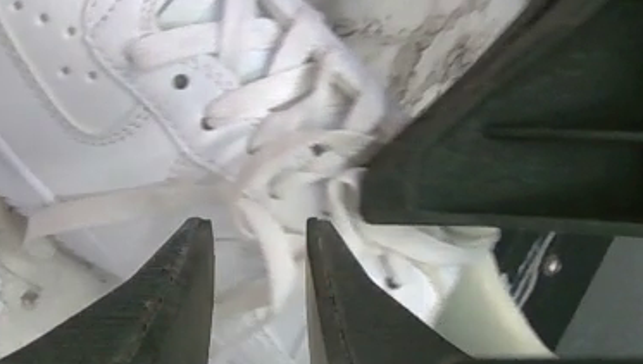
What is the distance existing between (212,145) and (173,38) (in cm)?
2.9

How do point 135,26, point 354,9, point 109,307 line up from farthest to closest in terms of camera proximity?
point 354,9, point 135,26, point 109,307

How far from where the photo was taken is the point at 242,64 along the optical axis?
194mm

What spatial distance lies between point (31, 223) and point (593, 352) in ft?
1.269

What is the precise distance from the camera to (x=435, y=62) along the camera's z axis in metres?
0.359

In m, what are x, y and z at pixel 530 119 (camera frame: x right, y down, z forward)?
(0.051, -0.015, 0.184)

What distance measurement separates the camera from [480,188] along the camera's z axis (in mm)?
188

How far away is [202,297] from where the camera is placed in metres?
0.125

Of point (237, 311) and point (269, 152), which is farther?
point (237, 311)

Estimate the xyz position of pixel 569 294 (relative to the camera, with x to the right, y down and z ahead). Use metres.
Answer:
(0.149, 0.067, 0.459)

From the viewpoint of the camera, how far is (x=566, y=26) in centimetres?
17.4

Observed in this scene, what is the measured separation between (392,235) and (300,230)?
2.4 centimetres

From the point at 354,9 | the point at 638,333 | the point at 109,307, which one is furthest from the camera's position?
the point at 638,333

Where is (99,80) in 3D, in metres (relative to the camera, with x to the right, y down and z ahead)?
(-0.057, -0.026, 0.187)

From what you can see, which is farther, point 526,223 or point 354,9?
point 354,9

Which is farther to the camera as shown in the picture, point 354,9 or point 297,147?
point 354,9

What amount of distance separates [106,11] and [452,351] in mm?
132

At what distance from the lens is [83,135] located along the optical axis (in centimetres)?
19.5

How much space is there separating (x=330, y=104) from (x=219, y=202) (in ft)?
0.130

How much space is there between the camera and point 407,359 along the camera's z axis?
81 millimetres

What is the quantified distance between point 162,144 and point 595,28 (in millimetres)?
112

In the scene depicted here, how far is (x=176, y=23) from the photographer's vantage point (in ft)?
0.618

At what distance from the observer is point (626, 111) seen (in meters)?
0.184
